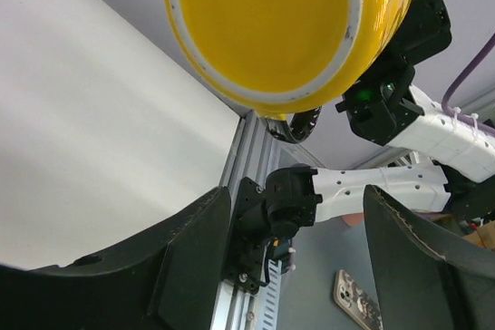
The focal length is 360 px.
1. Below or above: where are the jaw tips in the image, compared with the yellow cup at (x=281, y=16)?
Below.
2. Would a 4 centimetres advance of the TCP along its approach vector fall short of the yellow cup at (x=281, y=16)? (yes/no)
No.
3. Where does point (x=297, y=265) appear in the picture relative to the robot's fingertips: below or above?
Below.
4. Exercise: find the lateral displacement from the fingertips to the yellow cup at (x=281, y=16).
Left 0.5 centimetres.
